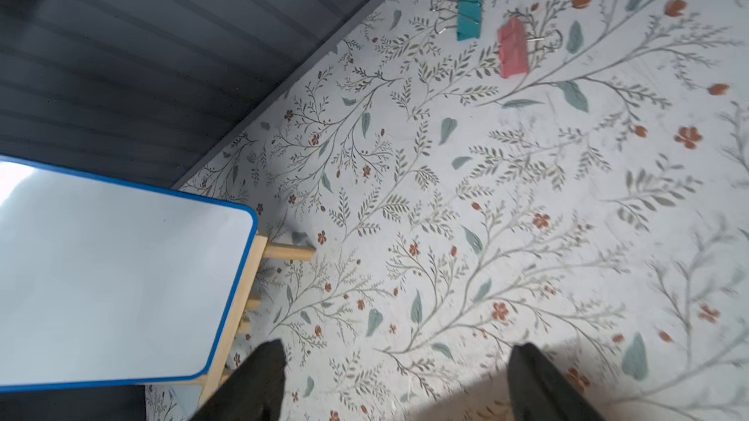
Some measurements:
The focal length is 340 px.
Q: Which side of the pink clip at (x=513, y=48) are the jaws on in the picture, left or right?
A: Left
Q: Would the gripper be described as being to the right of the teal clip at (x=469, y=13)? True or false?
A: False
